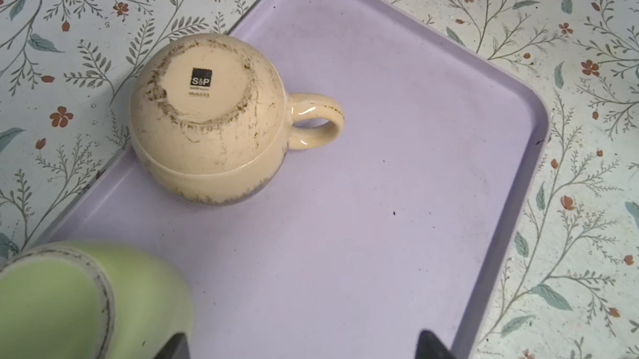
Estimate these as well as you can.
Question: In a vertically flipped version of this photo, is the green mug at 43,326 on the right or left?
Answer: left

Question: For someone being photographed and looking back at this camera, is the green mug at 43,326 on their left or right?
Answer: right

